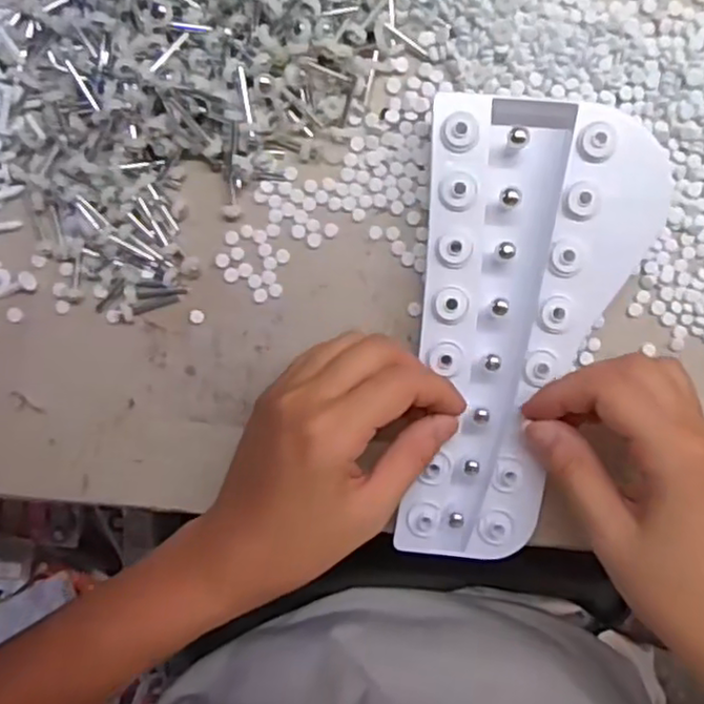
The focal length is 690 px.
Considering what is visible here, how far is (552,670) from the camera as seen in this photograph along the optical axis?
15.03 inches

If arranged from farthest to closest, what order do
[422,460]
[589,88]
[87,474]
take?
[87,474] > [589,88] > [422,460]

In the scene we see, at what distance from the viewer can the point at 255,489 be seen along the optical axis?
0.309m

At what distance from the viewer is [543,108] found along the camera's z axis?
332mm

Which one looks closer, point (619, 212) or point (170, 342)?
point (619, 212)

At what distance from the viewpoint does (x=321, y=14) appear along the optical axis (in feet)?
1.133

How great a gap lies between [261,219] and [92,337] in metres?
0.113

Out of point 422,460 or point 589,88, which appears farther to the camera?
point 589,88

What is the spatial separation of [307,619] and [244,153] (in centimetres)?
27.4

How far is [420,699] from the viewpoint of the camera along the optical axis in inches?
13.65

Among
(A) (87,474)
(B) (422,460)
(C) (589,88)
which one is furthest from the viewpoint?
(A) (87,474)

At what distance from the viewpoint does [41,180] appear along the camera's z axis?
375 millimetres

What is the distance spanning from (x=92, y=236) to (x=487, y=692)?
320mm

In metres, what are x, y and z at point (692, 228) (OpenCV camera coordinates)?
(0.183, -0.066, 0.361)

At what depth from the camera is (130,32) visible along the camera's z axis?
35.4 cm

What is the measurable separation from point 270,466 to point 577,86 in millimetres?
249

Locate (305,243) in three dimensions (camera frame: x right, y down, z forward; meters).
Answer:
(-0.025, -0.058, 0.377)

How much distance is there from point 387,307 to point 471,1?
15.9 centimetres

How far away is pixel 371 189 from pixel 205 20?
0.117 m

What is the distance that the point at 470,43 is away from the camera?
1.169 feet

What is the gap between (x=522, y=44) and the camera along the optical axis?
0.354m

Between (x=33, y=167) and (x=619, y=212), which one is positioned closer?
(x=619, y=212)

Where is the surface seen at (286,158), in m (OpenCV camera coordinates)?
(-0.034, -0.103, 0.373)
